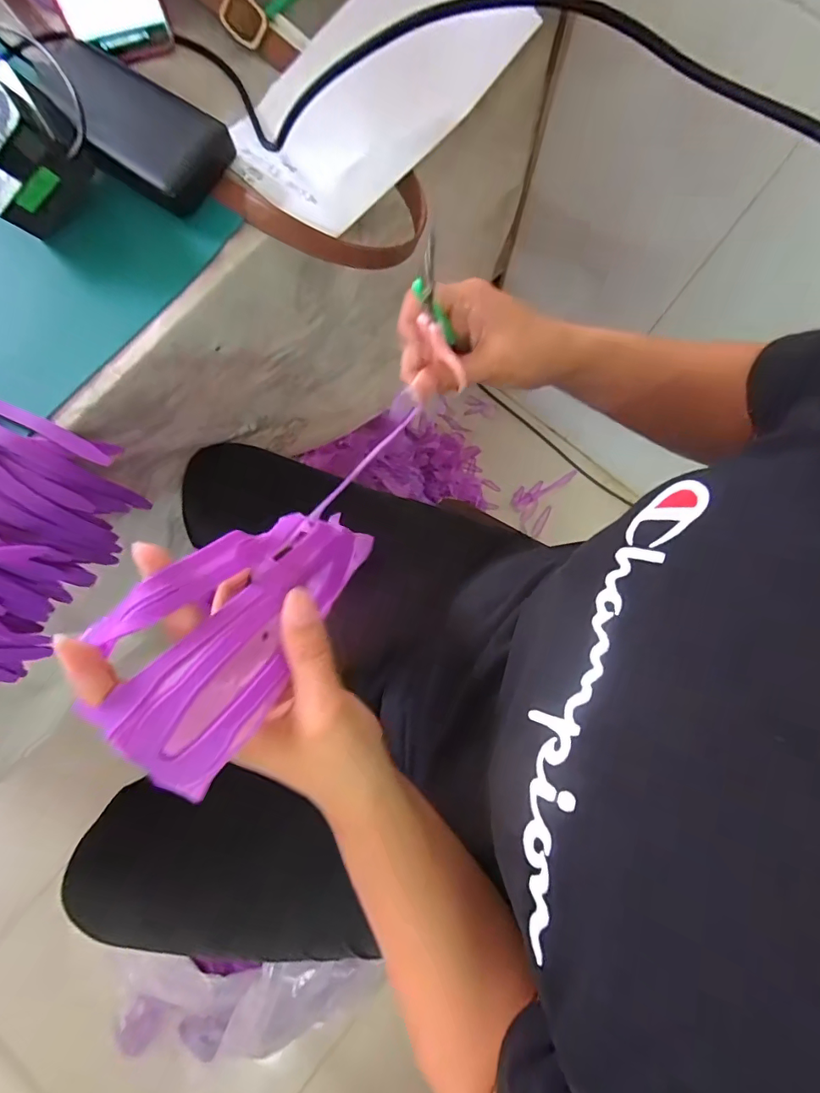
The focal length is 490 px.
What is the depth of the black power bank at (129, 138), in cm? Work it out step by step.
Edge pixels: (45, 45), (232, 161)
Real span ~ 16.3 cm
Span in the image = sqrt((232 - 45)**2 + (161 - 45)**2) = 220 px
Depth = focal length * real span / span in the image = 490 * 16.3 / 220 = 36.3 cm
